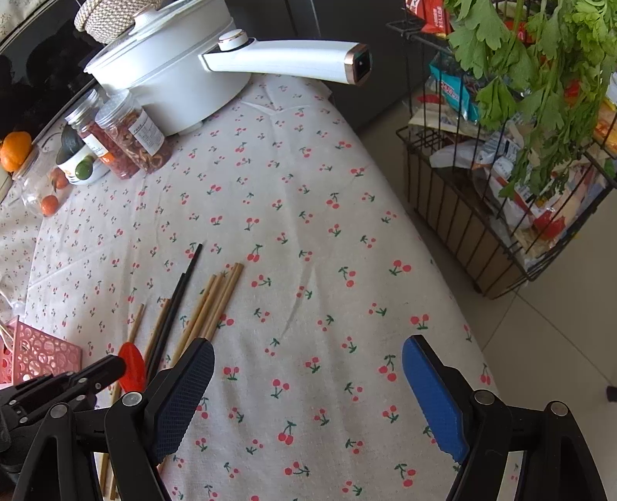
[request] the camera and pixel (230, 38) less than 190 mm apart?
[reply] no
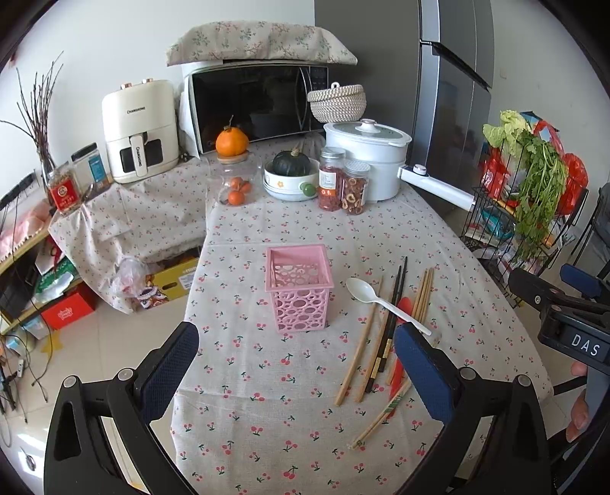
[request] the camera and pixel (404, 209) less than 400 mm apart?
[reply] no
